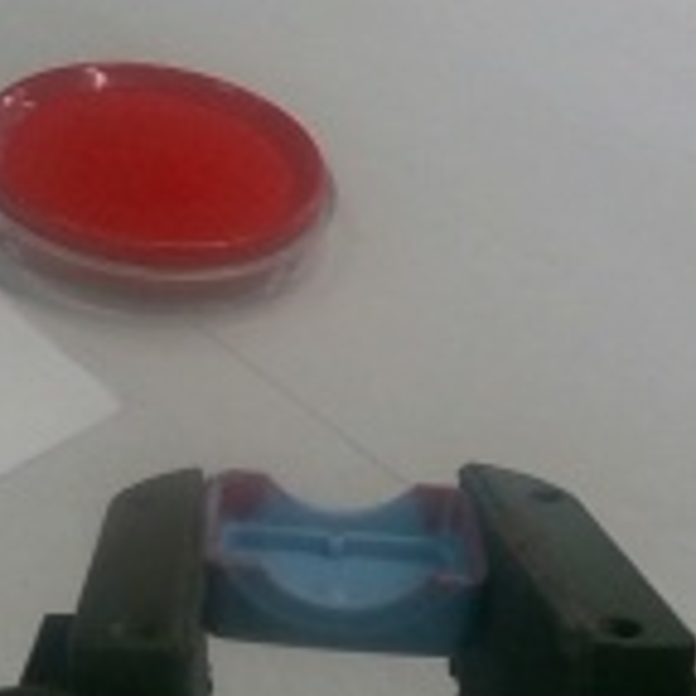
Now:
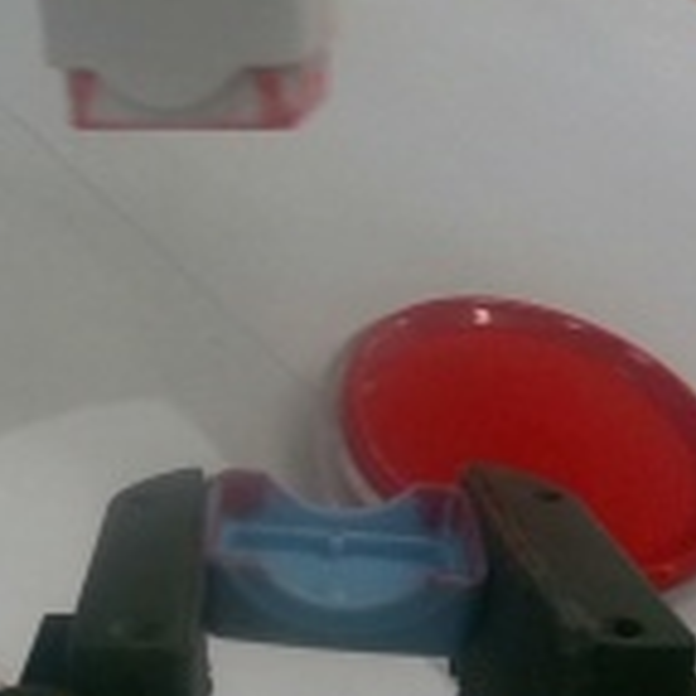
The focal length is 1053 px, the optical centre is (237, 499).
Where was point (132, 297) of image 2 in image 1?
out of view
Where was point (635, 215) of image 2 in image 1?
[306, 15]
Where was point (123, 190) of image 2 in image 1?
out of view
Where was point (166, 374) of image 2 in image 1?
out of view
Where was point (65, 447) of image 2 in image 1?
out of view
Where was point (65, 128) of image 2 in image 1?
out of view
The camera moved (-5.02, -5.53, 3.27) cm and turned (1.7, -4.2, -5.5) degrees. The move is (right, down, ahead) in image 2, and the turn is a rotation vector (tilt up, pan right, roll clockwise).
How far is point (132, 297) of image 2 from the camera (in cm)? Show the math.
Same point in image 1: out of view, so can't triangulate
Estimated depth ≈ 22.2 cm
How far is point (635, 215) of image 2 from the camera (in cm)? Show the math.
Same point in image 1: (306, 15)
Lens distortion: small
Corrected for the turn = (306, 15) rotated by (-1.7, 4.2, 5.5) degrees = (427, 61)
Disparity in x = 427 - 635 = -208 px
Pixels from centre = 427 - 237 = 190 px
Depth = (focal length × move right - pixels from centre × move ahead) / disparity = (1053 × (-5.02) - 190 × 3.27) / (-208) = (-5286.06 - 621.3) / (-208) = -5907.36 / (-208) = 28.4 cm
